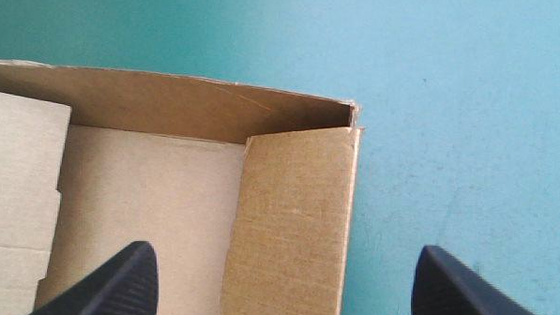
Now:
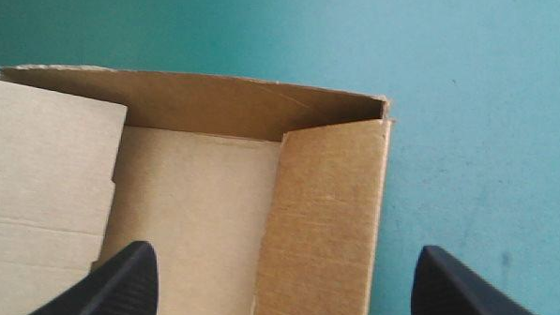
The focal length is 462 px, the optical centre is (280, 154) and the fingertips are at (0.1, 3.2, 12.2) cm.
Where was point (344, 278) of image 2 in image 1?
[312, 300]
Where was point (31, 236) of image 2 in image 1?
out of view
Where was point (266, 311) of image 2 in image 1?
out of view
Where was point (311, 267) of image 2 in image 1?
[278, 287]
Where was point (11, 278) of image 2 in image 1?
out of view
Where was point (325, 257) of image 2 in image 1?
[293, 276]
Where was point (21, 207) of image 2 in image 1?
out of view
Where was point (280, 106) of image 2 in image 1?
[242, 108]
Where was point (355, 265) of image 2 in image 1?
[324, 287]
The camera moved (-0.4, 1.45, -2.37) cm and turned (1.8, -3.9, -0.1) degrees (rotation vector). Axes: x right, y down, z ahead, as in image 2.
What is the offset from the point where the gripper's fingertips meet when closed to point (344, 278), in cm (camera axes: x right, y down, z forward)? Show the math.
Same point in image 1: (312, 300)
Lens distortion: small
Corrected for the turn = (312, 300) rotated by (-1.8, 3.9, 0.1) degrees = (344, 317)
Disparity in y = 317 - 278 = 39 px
Pixels from centre = 317 - 154 = 163 px
Depth = (focal length * move down - pixels from centre * move ahead) / disparity = (462 * 1.45 - 163 * (-2.37)) / 39 = (669.9 - (-386.31)) / 39 = 1056.21 / 39 = 27.1 cm
Right of the camera = (x - centre x) * depth / focal length = (344 - 280) * 27.1 / 462 = 3.8 cm
Down from the camera = (y - centre y) * depth / focal length = (278 - 154) * 27.1 / 462 = 7.3 cm
From the fingertips = (right, down, depth) - fingertips = (3.8, 7.3, 27.1) - (0.1, 3.2, 12.2) = (3.7, 4.1, 14.9) cm
Would closing now pinch that exact spot? no
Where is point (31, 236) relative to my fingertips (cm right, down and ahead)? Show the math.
Same point in image 1: out of view, so can't triangulate
Estimated depth: about 31.9 cm
Right of the camera: about -17.0 cm
Down from the camera: about 5.6 cm
From the fingertips = (right, down, depth) - fingertips = (-17.0, 5.6, 31.9) - (0.1, 3.2, 12.2) = (-17.1, 2.4, 19.7) cm
Would closing now pinch that exact spot? no
